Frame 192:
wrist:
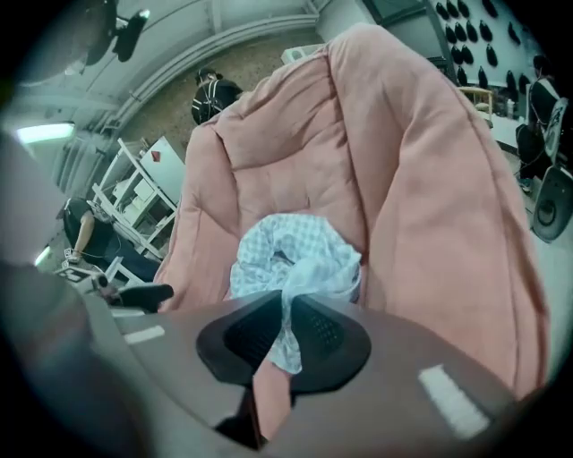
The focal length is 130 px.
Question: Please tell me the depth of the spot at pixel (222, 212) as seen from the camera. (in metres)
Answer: Looks like 0.376 m.

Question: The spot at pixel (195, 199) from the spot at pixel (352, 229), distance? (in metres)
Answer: Best guess: 0.423 m.

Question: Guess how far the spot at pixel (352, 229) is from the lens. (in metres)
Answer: Estimated at 0.247 m.

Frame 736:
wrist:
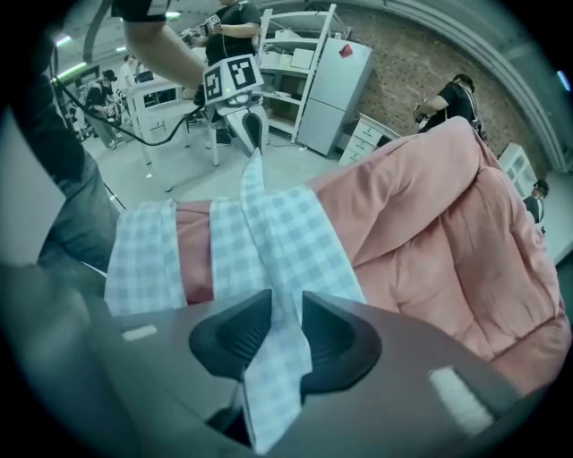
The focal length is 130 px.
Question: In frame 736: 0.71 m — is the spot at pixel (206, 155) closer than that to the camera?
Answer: No

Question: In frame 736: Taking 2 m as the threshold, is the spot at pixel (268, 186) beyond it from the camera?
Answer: No

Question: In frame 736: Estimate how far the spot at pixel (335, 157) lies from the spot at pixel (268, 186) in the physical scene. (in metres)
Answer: Best guess: 1.345 m.

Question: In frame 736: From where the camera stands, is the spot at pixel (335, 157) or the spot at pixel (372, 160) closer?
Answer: It looks like the spot at pixel (372, 160) is nearer.

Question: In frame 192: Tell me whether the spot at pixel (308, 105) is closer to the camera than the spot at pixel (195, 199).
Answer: Yes

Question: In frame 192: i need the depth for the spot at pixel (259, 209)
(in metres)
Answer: That's 0.375 m.

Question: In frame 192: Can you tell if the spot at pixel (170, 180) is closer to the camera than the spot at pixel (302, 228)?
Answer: No

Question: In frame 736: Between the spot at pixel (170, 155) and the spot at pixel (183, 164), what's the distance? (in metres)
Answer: 0.358 m

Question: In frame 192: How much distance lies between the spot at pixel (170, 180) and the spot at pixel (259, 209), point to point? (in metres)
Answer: About 2.035 m.

